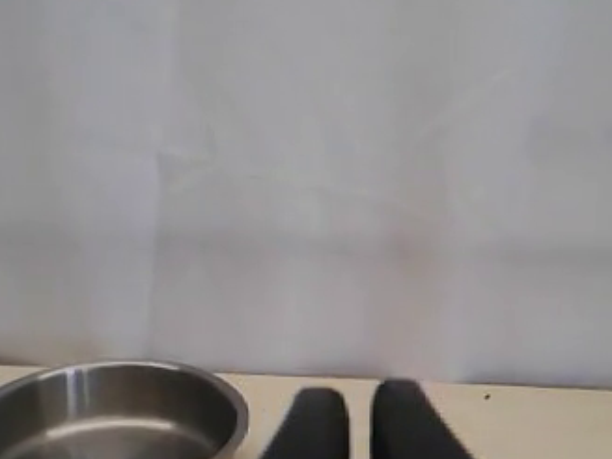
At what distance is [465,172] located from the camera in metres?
0.68

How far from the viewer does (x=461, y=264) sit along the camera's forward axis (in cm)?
70.4

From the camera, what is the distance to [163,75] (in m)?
0.67

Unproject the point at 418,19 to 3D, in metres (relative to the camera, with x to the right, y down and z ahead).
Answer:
(0.079, -0.146, 0.642)

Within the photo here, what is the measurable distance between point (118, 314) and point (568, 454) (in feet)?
1.18

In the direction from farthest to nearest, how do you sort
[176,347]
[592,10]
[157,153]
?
[176,347], [157,153], [592,10]

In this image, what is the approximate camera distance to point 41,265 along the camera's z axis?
72.8 cm

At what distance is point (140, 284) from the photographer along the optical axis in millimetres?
728

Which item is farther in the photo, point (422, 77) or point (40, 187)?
point (40, 187)

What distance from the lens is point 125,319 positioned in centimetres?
74.0

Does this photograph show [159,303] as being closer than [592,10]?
No

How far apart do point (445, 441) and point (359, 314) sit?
2.066ft

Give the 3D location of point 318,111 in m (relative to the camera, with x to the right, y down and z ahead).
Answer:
(0.009, -0.086, 0.670)

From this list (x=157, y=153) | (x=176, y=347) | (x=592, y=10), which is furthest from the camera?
(x=176, y=347)

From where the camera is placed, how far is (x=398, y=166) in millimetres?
680

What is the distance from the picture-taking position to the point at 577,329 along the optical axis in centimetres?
71.8

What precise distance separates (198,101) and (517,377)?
13.11 inches

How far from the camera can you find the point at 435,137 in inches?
26.39

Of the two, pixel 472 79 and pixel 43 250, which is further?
pixel 43 250

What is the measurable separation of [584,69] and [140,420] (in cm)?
40.0

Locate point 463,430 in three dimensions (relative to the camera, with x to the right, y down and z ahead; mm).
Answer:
(115, 146, 666)

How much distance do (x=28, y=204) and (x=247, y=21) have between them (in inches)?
8.71

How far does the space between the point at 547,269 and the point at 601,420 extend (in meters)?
0.12
